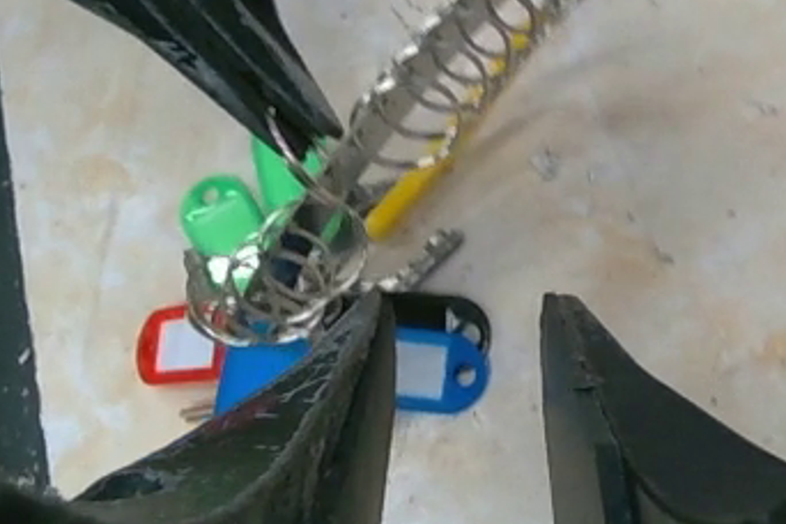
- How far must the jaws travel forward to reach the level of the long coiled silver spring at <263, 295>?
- 2.6cm
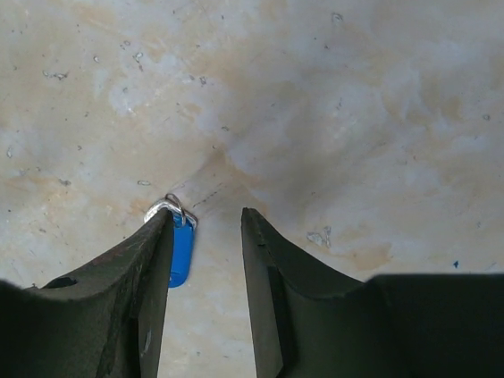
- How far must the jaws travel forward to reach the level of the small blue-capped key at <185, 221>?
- 1.0cm
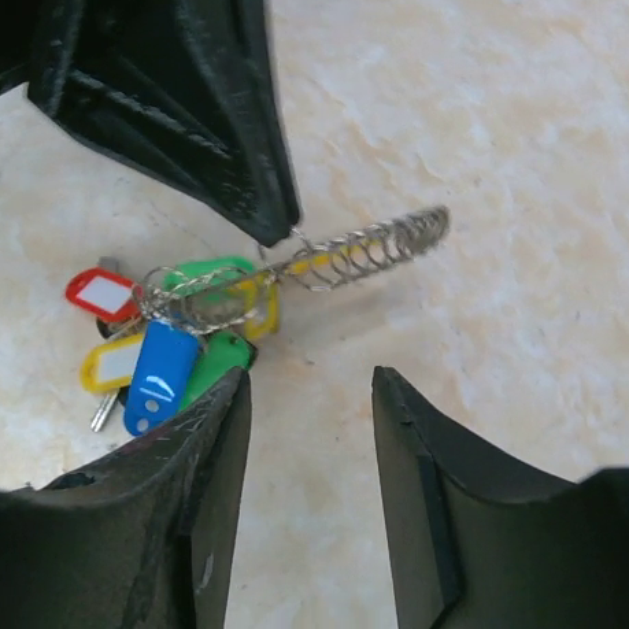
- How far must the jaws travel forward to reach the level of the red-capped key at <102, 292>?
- 8.4cm
